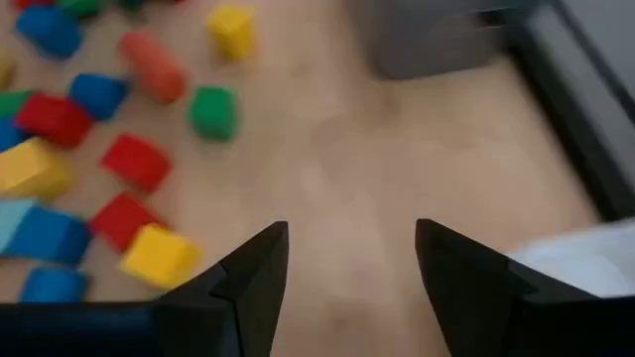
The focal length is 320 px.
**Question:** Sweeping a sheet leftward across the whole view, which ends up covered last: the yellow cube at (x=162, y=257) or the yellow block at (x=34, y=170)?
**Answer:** The yellow block

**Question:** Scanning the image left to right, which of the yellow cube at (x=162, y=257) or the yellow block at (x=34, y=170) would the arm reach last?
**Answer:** The yellow cube

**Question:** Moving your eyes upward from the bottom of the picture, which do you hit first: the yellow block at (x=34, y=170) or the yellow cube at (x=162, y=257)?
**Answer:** The yellow cube

